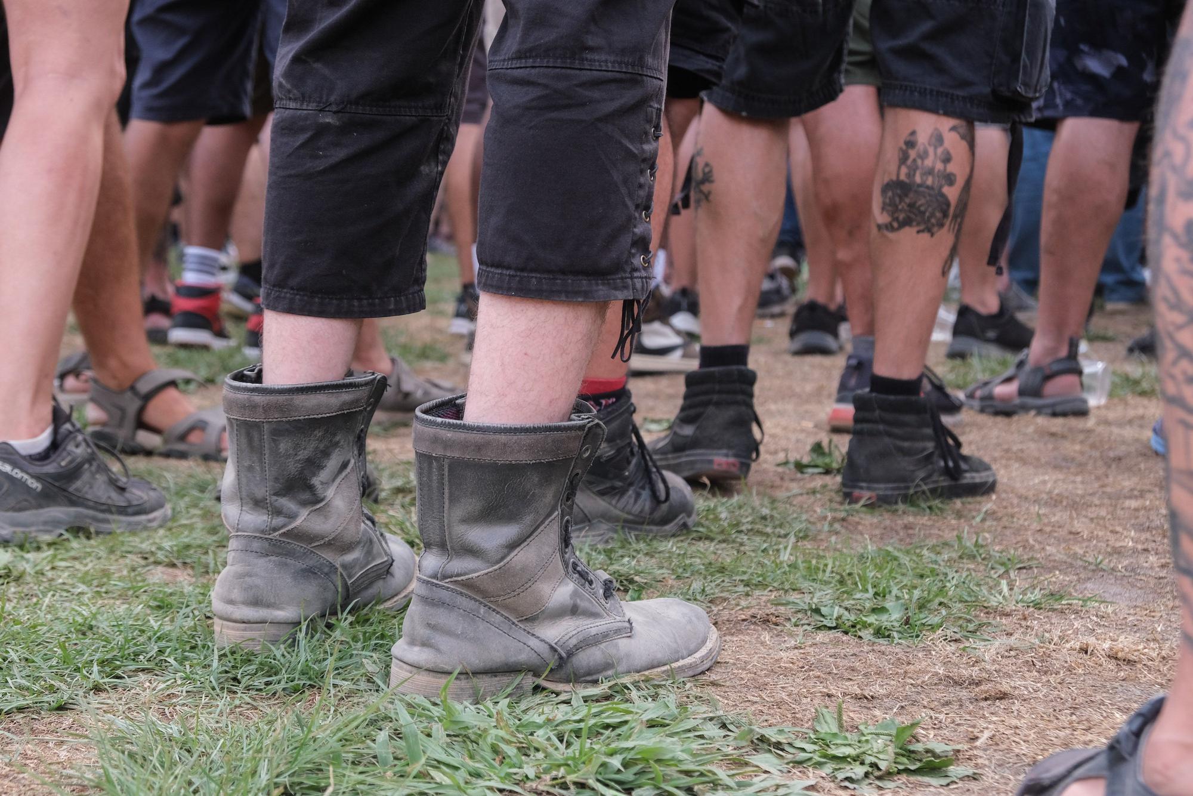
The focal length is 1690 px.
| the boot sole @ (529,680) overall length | 30.3 cm |
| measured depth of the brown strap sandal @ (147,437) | 258.4 cm |
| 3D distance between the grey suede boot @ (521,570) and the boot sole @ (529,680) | 10.6 cm |
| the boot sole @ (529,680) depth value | 158.6 cm |
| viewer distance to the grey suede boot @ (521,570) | 157.2 cm |
